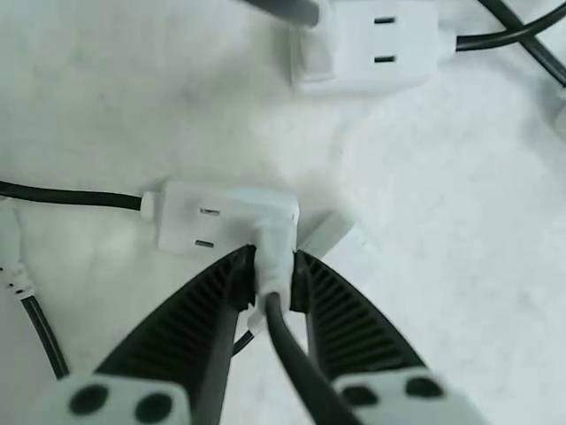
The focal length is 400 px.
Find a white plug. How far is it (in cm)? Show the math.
Position in the image: (368, 46)
Endpoints: (290, 46), (455, 46)
Size in pixels = 455 - 290 = 165 px
Physical size ≈ 5.8 cm
Distance from the camera = focal length · physical size / size in pixels = 400 · 5.8 / 165 = 14.1 cm
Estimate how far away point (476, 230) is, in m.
0.16
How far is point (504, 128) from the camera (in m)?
0.16
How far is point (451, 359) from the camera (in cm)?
17.0
